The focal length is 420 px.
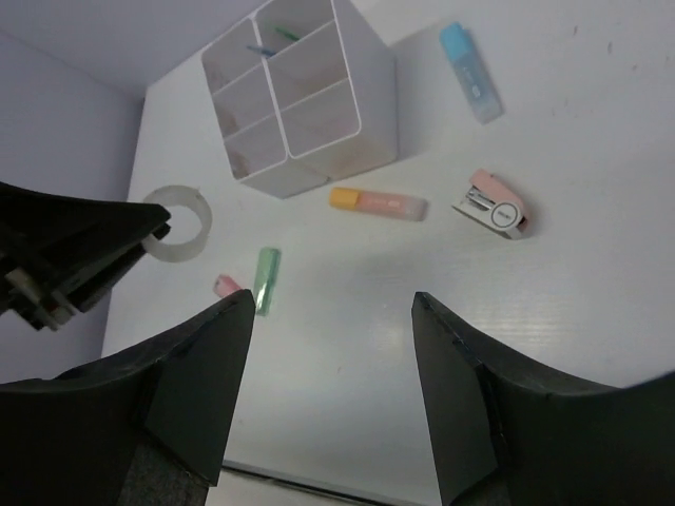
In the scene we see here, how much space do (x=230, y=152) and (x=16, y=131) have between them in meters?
0.538

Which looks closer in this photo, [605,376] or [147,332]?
[605,376]

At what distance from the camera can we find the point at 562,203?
1.090 ft

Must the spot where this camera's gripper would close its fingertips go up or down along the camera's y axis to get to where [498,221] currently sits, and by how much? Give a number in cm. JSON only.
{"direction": "up", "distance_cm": 4.2}

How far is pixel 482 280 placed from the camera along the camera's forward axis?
0.357 meters

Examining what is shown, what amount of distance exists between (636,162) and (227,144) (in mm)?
410

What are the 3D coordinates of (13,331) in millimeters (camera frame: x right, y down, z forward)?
(-568, 139, 697)

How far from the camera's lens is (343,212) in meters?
0.471

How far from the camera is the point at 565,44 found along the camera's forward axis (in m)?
0.359

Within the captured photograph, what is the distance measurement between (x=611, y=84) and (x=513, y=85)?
0.264ft

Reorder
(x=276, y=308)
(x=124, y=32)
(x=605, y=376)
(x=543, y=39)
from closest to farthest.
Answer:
(x=605, y=376) → (x=543, y=39) → (x=276, y=308) → (x=124, y=32)

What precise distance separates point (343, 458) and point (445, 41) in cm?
42.9

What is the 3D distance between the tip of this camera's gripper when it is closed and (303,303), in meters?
0.333

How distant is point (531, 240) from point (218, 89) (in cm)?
39.1

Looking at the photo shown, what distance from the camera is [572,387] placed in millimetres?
67

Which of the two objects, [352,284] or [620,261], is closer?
[620,261]

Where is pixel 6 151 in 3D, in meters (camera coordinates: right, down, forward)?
(-0.608, -0.177, 0.732)

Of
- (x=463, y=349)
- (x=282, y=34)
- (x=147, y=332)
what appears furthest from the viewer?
(x=147, y=332)

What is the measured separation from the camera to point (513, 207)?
0.329 m

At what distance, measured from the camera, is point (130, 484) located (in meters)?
0.071

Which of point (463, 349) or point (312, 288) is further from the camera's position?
point (312, 288)

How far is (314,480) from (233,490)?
0.393 feet

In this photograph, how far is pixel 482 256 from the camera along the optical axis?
36.2cm

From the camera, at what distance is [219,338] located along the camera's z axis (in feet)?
0.371

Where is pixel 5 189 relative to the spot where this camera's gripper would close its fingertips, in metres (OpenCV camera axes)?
(-0.184, -0.053, 0.078)

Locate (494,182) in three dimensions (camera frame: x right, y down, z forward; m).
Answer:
(0.124, -0.056, 0.347)

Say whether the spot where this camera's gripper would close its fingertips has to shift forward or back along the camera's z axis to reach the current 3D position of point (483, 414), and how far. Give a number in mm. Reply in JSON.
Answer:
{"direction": "back", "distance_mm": 78}
